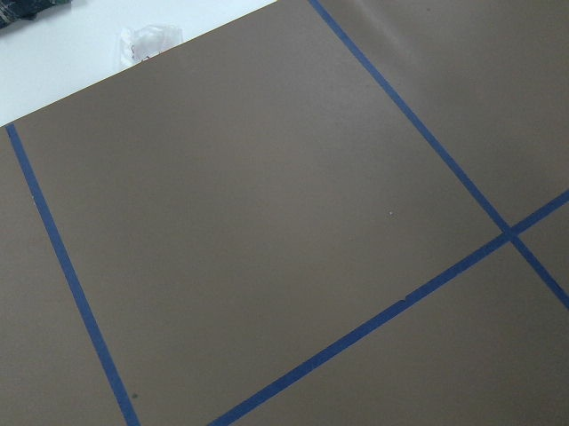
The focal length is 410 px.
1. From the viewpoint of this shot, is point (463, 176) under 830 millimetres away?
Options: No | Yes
Yes
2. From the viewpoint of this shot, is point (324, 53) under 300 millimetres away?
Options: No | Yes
No
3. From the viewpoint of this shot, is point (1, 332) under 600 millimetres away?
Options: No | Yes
Yes
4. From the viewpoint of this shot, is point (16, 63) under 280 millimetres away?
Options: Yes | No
No
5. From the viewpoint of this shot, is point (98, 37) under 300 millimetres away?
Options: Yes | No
No
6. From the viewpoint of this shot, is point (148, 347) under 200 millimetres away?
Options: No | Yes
No
